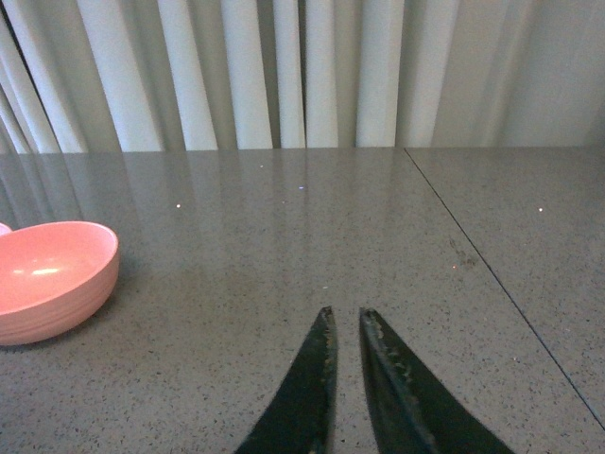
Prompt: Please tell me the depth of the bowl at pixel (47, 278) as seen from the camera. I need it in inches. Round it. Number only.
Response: 14

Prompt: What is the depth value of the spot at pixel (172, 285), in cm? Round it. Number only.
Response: 37

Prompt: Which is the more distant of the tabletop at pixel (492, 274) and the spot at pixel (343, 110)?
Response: spot at pixel (343, 110)

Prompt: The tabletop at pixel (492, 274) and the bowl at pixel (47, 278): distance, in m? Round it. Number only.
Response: 0.43

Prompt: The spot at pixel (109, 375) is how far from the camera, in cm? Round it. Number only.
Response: 28

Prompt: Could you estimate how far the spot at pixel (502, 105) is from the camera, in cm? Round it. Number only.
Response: 72

